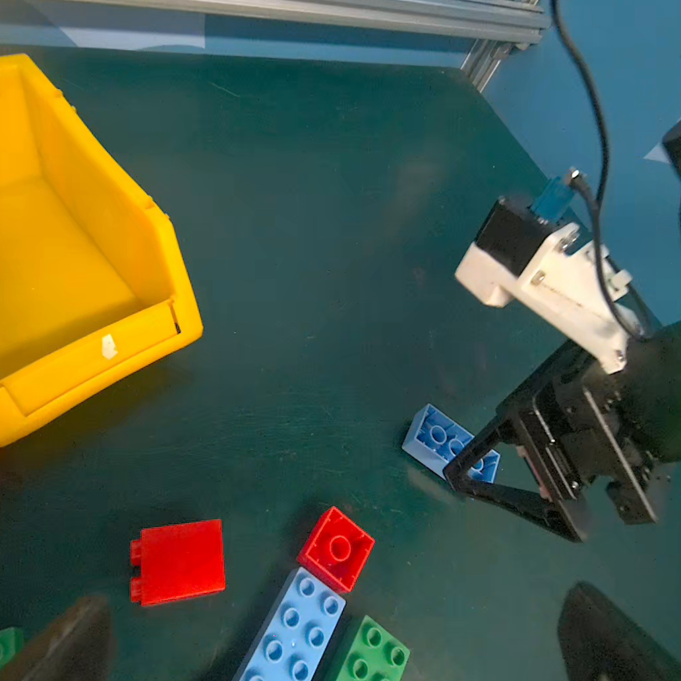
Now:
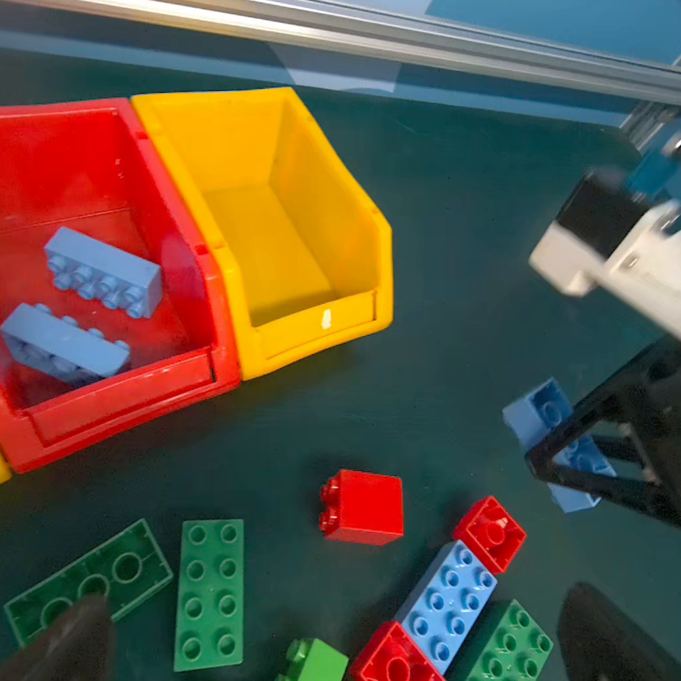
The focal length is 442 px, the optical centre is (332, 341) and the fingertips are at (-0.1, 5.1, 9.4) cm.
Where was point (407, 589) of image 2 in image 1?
[248, 641]
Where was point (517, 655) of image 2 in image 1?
[370, 680]
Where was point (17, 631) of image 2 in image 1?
out of view
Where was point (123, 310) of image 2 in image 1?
out of view
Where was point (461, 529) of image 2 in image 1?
[303, 554]
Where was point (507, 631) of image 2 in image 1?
[358, 655]
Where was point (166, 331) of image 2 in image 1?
out of view
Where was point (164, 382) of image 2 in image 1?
out of view
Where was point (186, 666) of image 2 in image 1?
out of view
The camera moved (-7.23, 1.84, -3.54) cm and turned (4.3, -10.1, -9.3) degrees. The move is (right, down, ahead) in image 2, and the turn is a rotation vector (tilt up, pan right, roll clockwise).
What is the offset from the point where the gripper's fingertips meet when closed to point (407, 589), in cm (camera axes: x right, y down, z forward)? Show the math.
In image 1: (248, 641)
Lens distortion: small
Corrected for the turn = (248, 641) rotated by (-4.3, 10.1, 9.3) degrees = (273, 671)
Parallax in x = 273 - 407 = -134 px
Pixels from centre = 273 - 332 = -59 px
Depth = (focal length * move right - pixels from centre * move ahead) / parallax = (442 * (-7.23) - (-59) * (-3.54)) / (-134) = (-3195.66 - 208.86) / (-134) = -3404.52 / (-134) = 25.4 cm
Right of the camera: about 4.3 cm
Down from the camera: about 13.2 cm
From the fingertips = (right, down, depth) - fingertips = (4.3, 13.2, 25.4) - (-0.1, 5.1, 9.4) = (4.4, 8.1, 16.0) cm
Would the fingertips close on that exact spot? no
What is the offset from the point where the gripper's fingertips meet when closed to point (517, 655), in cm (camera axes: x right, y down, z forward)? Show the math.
In image 1: (370, 680)
Lens distortion: small
Corrected for the turn = (370, 680) rotated by (-4.3, 10.1, 9.3) degrees = (391, 752)
Parallax in x = 391 - 517 = -126 px
Pixels from centre = 391 - 332 = 59 px
Depth = (focal length * move right - pixels from centre * move ahead) / parallax = (442 * (-7.23) - 59 * (-3.54)) / (-126) = (-3195.66 - (-208.86)) / (-126) = -2986.8 / (-126) = 23.7 cm
Right of the camera: about 9.9 cm
Down from the camera: about 15.7 cm
From the fingertips = (right, down, depth) - fingertips = (9.9, 15.7, 23.7) - (-0.1, 5.1, 9.4) = (10.0, 10.6, 14.3) cm
Would the fingertips close on that exact spot? no
